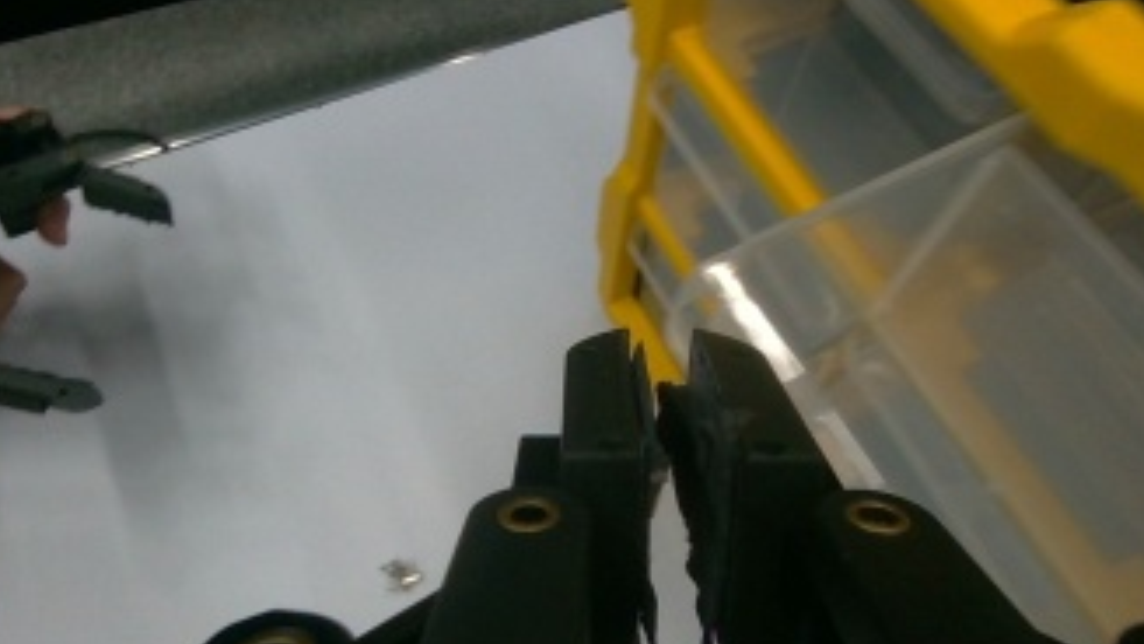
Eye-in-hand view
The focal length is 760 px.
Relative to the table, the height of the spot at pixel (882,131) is 25.0cm.
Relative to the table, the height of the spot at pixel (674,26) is 21.5cm.
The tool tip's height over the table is 30.3cm.
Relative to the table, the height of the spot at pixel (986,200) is 27.9cm.
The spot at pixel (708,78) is 21.1cm above the table.
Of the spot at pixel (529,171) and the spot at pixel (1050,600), the spot at pixel (1050,600) is higher.
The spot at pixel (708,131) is 19.9cm above the table.
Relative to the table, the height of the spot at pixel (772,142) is 21.4cm.
